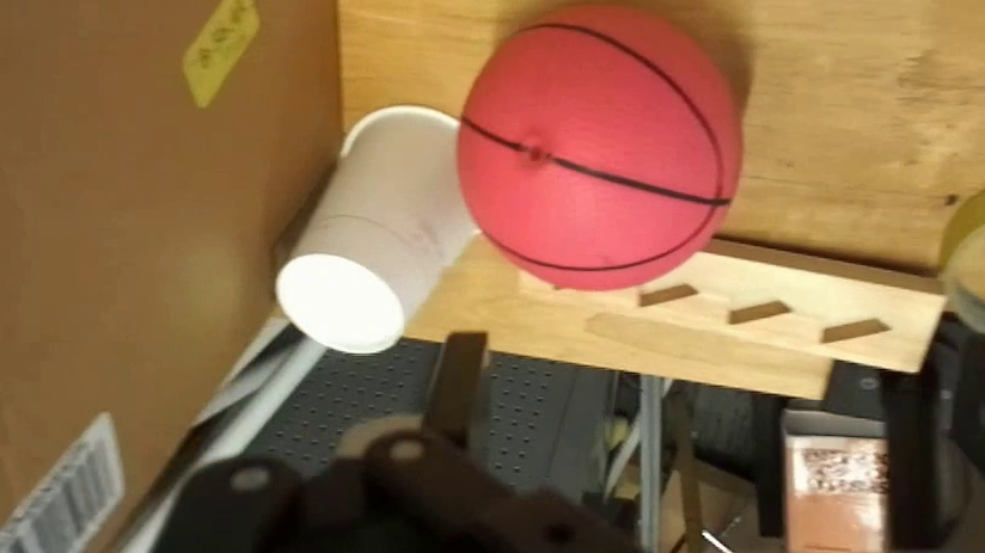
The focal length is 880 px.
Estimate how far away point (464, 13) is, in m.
0.413
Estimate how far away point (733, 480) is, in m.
1.792
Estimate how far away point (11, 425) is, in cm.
25.9
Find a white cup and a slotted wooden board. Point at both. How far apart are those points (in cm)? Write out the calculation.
White cup: at (377, 227), depth ≈ 39.5 cm
Slotted wooden board: at (795, 303), depth ≈ 44.6 cm
Offset across the image ≈ 20.6 cm
Depth offset = 44.6 - 39.5 = 5.1 cm
Straight-line distance = sqrt(offset across the image^2 + depth offset^2) = sqrt(20.6^2 + 5.1^2) = 21.2 cm
